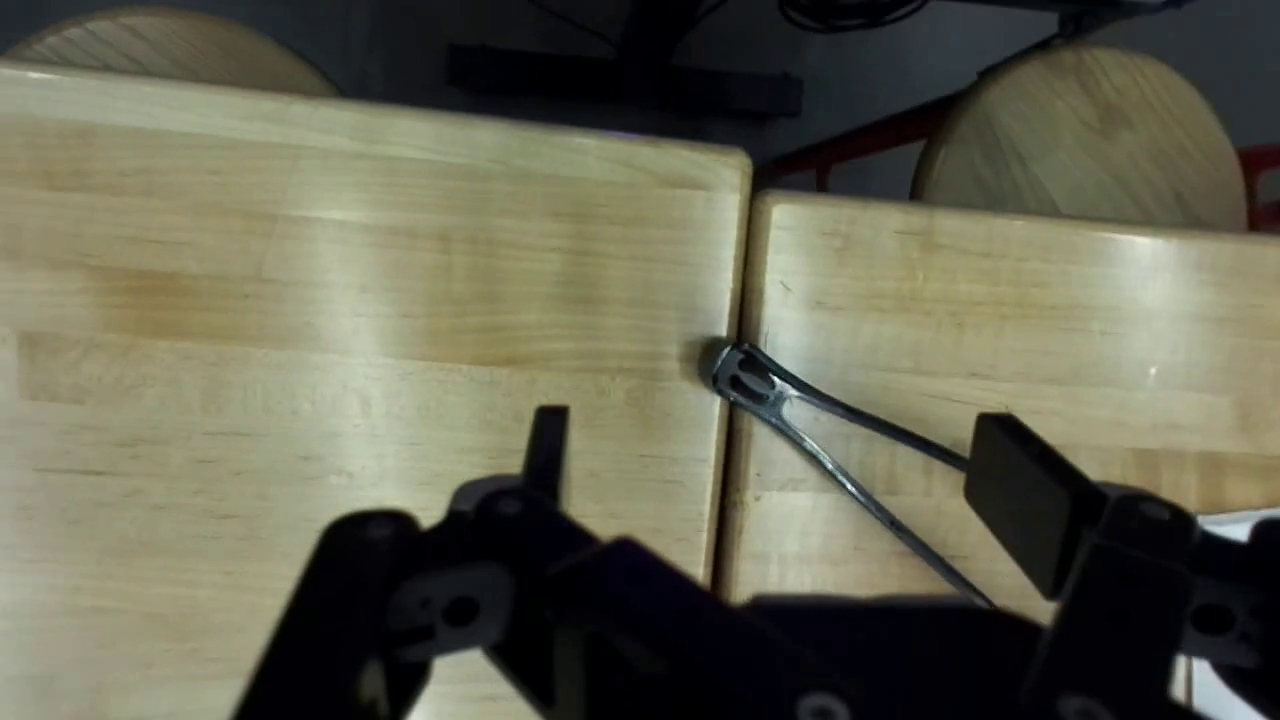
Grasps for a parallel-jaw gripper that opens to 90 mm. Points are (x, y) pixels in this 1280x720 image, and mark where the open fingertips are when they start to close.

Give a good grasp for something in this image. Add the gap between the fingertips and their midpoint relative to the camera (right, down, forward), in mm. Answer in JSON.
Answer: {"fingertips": [[822, 507], [907, 398]], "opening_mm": 58, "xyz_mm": [95, 39, 310]}

